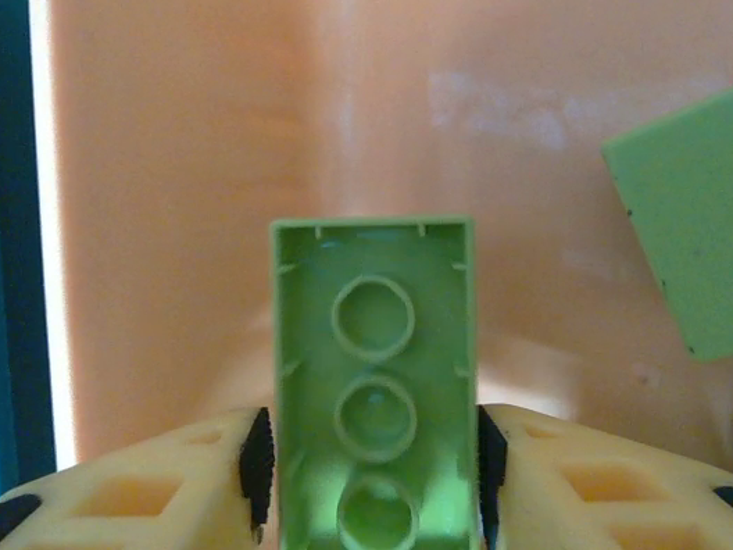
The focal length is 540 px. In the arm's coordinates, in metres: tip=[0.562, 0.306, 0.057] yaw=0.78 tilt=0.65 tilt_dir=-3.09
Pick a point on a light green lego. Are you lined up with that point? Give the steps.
Light green lego: at (374, 364)
Spot straight below the gripper: (373, 431)
Offset right in the image ≈ 0.002 m
Offset up in the image ≈ 0.013 m
Image right, in the arm's axes = (cos(yaw), sin(yaw)) = (cos(0.78), sin(0.78)) = (0.711, 0.703)
Image up, in the arm's axes = (-sin(yaw), cos(yaw)) = (-0.703, 0.711)
Move = offset right × image right + offset up × image up = 0.002 × (0.711, 0.703) + 0.013 × (-0.703, 0.711) = (-0.008, 0.011) m
Goal = tip + move = (0.562, 0.306) + (-0.008, 0.011) = (0.554, 0.317) m
Distance to move = √((-0.008)² + 0.011²) = 0.014 m
Lined up (within 0.02 m)? 0.014 < 0.02, so yes
